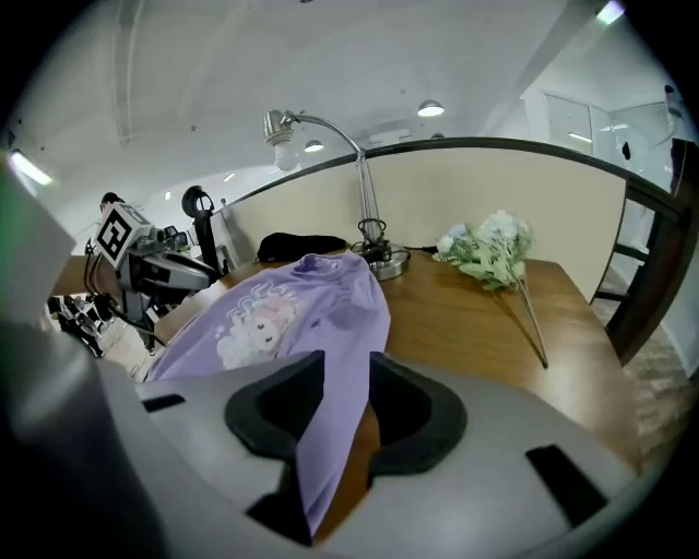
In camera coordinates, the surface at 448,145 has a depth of 27.8 cm.
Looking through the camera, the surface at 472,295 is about 24.3 cm away.
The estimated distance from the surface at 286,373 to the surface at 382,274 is 28.5 cm.
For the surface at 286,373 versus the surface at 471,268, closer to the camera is the surface at 286,373.
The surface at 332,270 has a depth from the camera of 36.1 cm.
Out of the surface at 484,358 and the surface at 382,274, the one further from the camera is the surface at 382,274.
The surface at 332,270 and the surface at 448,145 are 38.6 cm apart.
